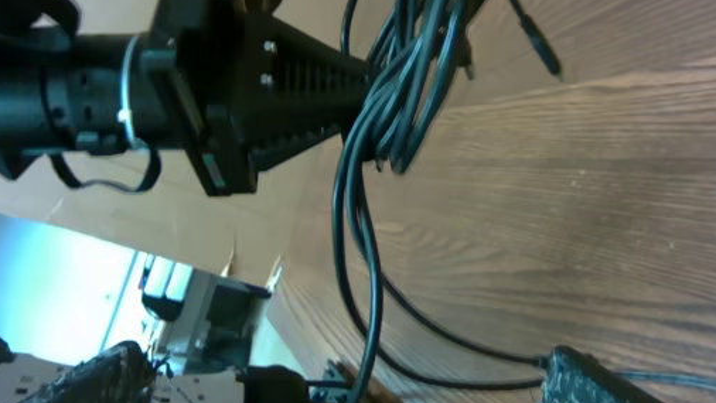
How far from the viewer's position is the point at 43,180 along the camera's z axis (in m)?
0.817

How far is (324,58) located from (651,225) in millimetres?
251

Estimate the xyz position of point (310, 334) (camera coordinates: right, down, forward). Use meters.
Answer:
(-0.078, 0.219, 0.756)

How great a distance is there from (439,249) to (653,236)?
0.777 ft

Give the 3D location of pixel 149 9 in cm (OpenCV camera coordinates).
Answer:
(-40.6, -37.4, 88.1)

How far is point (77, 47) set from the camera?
19.8 centimetres

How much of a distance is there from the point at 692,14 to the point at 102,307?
3.814m

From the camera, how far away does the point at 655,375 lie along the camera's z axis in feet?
0.925

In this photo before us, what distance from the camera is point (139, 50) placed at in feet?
0.652

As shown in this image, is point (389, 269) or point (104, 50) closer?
point (104, 50)

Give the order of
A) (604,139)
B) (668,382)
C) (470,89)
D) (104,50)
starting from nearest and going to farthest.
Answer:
(104,50) → (668,382) → (604,139) → (470,89)

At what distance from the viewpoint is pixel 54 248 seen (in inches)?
126.35

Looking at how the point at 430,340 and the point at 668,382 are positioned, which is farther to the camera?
the point at 430,340

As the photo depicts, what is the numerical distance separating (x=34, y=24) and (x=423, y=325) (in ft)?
1.392

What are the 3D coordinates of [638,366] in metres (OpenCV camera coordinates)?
(0.179, 0.106, 0.292)

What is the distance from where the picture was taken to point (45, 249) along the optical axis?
319.3cm

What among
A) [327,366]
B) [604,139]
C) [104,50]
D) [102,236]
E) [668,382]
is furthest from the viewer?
[102,236]

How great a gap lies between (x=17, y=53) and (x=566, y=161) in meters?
0.386

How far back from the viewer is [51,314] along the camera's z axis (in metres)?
3.245

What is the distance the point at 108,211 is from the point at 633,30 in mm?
873

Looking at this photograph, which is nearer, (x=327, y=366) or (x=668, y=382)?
(x=668, y=382)

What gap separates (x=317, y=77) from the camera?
217 mm

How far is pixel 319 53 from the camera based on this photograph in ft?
0.716
